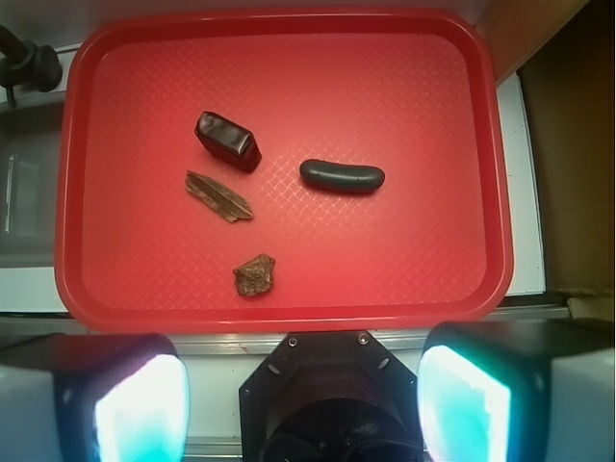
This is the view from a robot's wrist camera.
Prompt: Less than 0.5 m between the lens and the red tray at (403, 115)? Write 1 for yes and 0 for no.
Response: 1

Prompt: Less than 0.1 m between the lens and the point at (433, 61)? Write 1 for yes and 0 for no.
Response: 0

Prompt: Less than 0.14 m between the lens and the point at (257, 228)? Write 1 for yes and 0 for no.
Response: 0

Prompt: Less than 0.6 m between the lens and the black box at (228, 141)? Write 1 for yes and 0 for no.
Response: 1

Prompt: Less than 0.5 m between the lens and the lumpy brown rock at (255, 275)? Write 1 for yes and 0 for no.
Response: 1

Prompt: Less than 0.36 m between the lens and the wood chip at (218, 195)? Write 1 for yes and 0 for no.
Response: 1

